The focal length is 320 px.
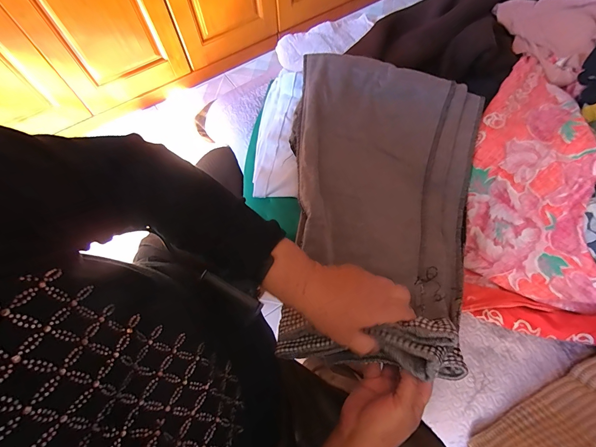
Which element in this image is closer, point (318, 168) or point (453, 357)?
point (453, 357)

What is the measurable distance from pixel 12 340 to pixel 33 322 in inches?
0.47

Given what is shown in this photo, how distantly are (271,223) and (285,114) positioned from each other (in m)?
0.234

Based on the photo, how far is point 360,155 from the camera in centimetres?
44.6

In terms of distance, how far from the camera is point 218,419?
0.245m

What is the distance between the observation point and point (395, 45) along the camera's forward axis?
1.855ft

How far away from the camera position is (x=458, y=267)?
16.11 inches

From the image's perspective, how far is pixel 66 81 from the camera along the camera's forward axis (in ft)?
3.320

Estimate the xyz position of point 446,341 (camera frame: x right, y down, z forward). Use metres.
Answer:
(0.150, 0.119, 0.318)

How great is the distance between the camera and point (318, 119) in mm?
438

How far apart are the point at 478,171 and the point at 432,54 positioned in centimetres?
25.6

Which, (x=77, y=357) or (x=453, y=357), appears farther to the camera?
(x=453, y=357)

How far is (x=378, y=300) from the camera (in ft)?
1.064

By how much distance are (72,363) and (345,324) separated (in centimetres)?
22.3

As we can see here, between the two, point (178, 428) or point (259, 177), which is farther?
point (259, 177)

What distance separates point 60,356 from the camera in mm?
168

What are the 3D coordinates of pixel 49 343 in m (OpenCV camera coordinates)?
(-0.128, 0.062, 0.167)

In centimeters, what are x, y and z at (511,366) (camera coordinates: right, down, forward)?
(28.8, 19.3, 42.1)

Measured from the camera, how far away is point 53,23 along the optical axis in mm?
916

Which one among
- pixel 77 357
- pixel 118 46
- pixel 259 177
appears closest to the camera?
pixel 77 357

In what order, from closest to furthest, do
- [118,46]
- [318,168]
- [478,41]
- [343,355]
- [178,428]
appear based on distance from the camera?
1. [178,428]
2. [343,355]
3. [318,168]
4. [478,41]
5. [118,46]

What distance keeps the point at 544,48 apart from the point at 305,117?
521 mm

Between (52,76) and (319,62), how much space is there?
0.956 metres
